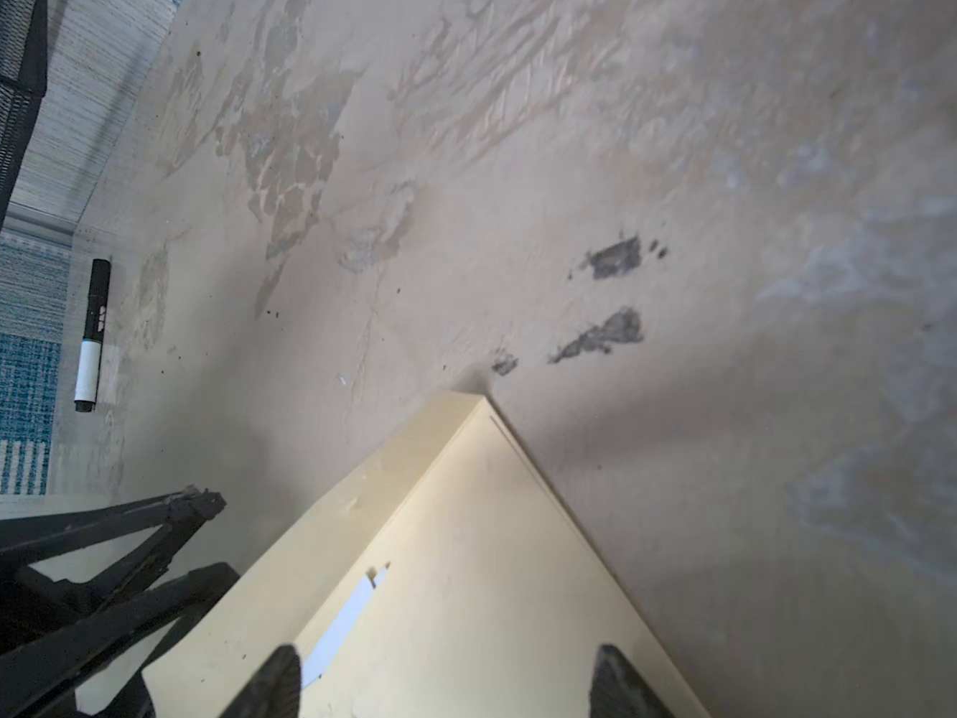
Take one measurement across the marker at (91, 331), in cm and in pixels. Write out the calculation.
Real size ≈ 14.7 cm
Endpoints: (83, 411), (100, 259)
Size in pixels = sqrt((100 - 83)^2 + (411 - 259)^2) = 153 px
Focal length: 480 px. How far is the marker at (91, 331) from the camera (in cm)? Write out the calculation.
Depth = focal length * real size / size in pixels = 480 * 14.7 / 153 = 46.1 cm
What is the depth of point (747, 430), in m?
0.096
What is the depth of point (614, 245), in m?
0.120
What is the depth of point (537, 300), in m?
0.134
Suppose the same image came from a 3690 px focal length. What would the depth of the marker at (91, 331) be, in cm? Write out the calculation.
Depth = focal length * real size / size in pixels = 3690 * 14.7 / 153 = 354.5 cm
